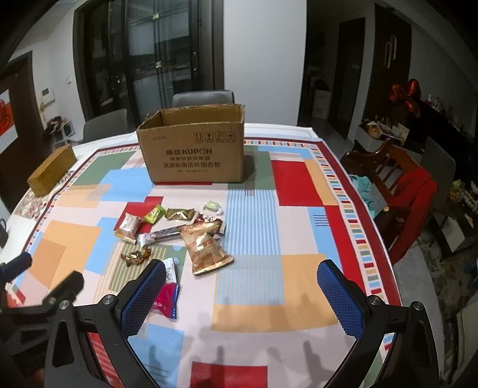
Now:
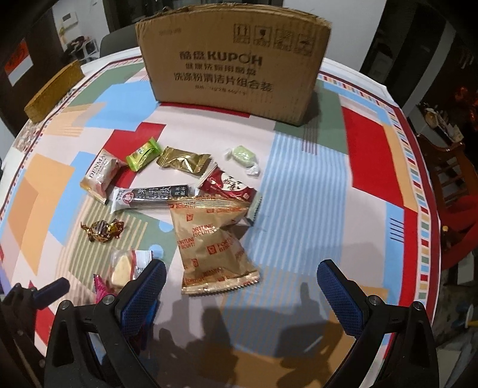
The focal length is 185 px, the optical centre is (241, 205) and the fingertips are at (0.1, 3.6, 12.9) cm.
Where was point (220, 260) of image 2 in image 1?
[209, 249]
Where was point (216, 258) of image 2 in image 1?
[208, 248]
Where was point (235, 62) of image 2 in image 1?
[198, 154]
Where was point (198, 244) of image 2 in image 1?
[198, 243]
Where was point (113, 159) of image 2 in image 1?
[137, 217]
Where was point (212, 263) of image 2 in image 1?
[206, 251]
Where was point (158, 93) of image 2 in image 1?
[153, 177]
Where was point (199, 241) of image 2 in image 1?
[198, 241]
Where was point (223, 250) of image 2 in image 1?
[210, 243]
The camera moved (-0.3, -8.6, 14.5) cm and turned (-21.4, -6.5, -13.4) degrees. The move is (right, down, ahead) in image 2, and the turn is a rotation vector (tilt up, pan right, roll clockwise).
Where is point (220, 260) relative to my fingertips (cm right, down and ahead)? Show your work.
Same point in image 1: (209, 249)
Lens distortion: small
Without the rotation = (209, 249) rotated by (21.4, 6.5, 13.4) degrees = (230, 173)
Disparity in y = 173 - 260 = -87 px
Pixels from centre = 173 - 205 = -32 px
Depth = (focal length * move down - pixels from centre * move ahead) / disparity = (185 * (-8.6) - (-32) * 14.5) / (-87) = (-1591 - (-464)) / (-87) = -1127 / (-87) = 13.0 cm
Right of the camera ~ -1.6 cm
Down from the camera ~ 4.0 cm
Offset = (right, down, depth) - fingertips = (-1.6, 4.0, 13.0) - (0.1, 3.6, 12.9) = (-1.7, 0.4, 0.1) cm
Between the fingers? yes
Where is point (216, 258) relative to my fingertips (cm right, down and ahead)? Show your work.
Same point in image 1: (208, 248)
Lens distortion: small
Without the rotation = (208, 248) rotated by (21.4, 6.5, 13.4) degrees = (229, 172)
Disparity in y = 172 - 258 = -86 px
Pixels from centre = 172 - 205 = -33 px
Depth = (focal length * move down - pixels from centre * move ahead) / disparity = (185 * (-8.6) - (-33) * 14.5) / (-86) = (-1591 - (-478.5)) / (-86) = -1112.5 / (-86) = 12.9 cm
Right of the camera = (x - centre x) * depth / focal length = (216 - 241) * 12.9 / 185 = -1.7 cm
Down from the camera = (y - centre y) * depth / focal length = (258 - 205) * 12.9 / 185 = 3.7 cm
Offset = (right, down, depth) - fingertips = (-1.7, 3.7, 12.9) - (0.1, 3.6, 12.9) = (-1.8, 0.1, 0.0) cm
Between the fingers? yes
